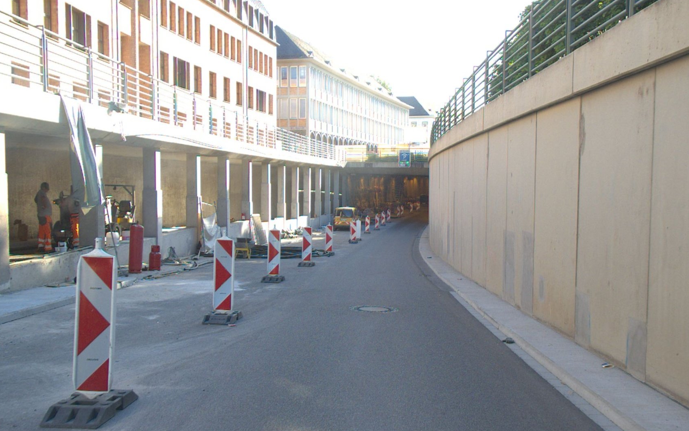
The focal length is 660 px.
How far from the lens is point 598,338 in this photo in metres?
7.20

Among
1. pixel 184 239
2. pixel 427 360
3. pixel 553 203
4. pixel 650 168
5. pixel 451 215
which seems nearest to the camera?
pixel 650 168

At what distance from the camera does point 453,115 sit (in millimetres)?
21011

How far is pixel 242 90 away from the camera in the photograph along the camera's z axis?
63.5m

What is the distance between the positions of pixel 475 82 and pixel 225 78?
46379 millimetres

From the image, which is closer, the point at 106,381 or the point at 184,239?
the point at 106,381

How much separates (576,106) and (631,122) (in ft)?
5.36

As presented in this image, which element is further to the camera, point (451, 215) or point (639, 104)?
point (451, 215)

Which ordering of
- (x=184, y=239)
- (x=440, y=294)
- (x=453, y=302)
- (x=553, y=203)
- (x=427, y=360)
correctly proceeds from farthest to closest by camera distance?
(x=184, y=239) → (x=440, y=294) → (x=453, y=302) → (x=553, y=203) → (x=427, y=360)

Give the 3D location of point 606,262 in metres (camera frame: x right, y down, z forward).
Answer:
(2.80, 0.47, 6.95)

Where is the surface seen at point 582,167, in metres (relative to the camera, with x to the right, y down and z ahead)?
(2.85, -0.55, 7.75)

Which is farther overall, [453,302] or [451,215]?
[451,215]

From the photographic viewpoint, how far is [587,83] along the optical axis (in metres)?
7.32

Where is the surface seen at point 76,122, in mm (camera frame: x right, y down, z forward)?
(-5394, -1782, 13454)

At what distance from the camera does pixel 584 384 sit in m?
5.88

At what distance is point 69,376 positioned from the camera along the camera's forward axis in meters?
6.29

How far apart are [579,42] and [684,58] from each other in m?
2.95

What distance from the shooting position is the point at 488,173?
45.0 feet

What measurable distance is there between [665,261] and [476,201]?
990cm

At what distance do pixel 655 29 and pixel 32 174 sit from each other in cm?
2073

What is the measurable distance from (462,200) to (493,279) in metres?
5.11

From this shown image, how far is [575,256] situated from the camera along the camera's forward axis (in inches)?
315

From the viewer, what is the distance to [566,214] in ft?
27.3
